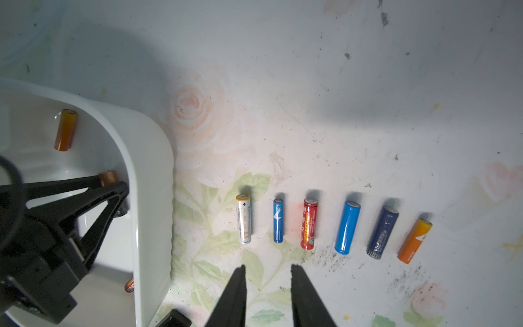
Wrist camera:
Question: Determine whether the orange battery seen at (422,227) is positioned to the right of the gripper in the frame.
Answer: Yes.

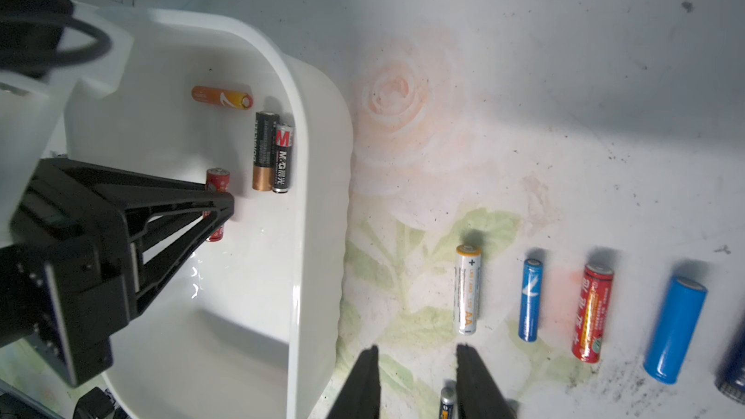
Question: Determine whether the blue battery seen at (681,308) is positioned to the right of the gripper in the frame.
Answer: Yes.

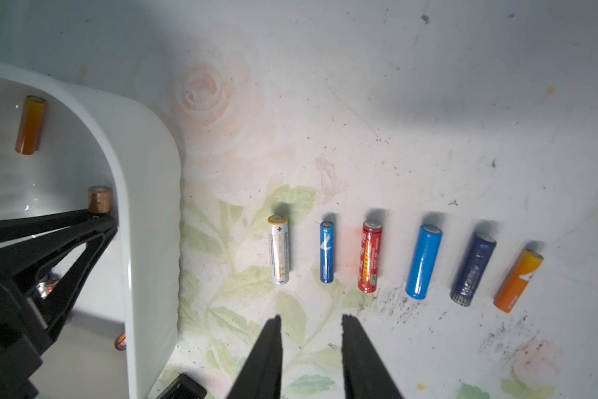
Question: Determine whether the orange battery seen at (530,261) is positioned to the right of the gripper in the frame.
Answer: Yes.

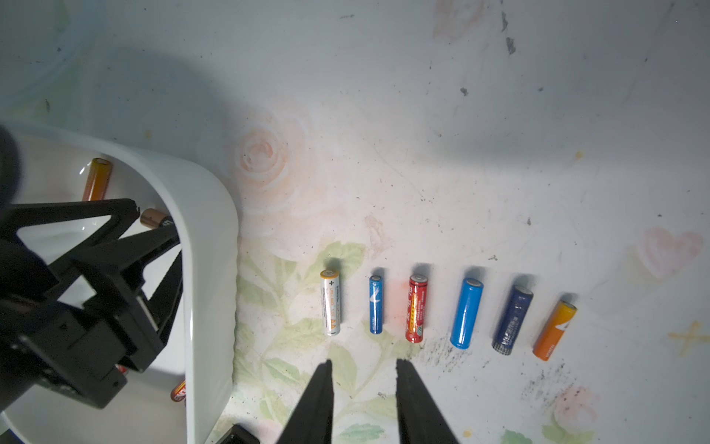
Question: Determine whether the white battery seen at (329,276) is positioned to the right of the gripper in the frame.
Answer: No.

